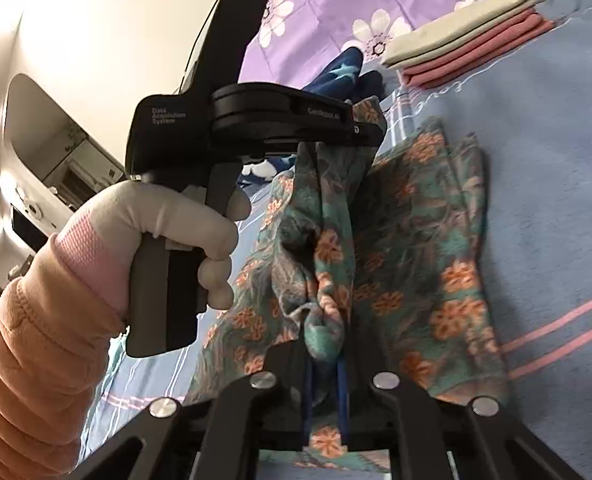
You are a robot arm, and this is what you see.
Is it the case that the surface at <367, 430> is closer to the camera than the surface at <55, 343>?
yes
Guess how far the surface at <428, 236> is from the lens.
17.7 cm
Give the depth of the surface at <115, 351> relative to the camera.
68.8 cm
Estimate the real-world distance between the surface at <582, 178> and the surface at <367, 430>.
16.0 cm
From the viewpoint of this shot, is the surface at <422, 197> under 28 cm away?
yes
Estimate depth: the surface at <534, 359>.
9.6 cm
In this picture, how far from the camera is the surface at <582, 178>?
11.5 cm
